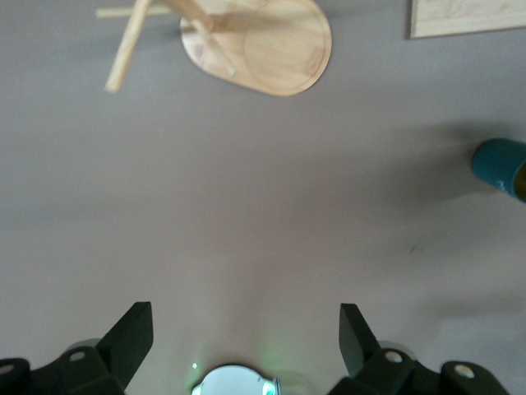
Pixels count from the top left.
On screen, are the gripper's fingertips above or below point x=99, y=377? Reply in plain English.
The gripper's fingertips appear above point x=99, y=377 in the image.
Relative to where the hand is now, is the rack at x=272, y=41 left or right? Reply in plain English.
The side of the gripper that the rack at x=272, y=41 is on is the right.
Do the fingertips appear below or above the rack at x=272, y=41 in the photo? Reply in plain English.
In the photo, the fingertips are below the rack at x=272, y=41.
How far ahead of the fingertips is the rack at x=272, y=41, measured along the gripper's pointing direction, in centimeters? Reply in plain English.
Looking down the gripper's axis, the fingertips are behind the rack at x=272, y=41 by 32.2 centimeters.
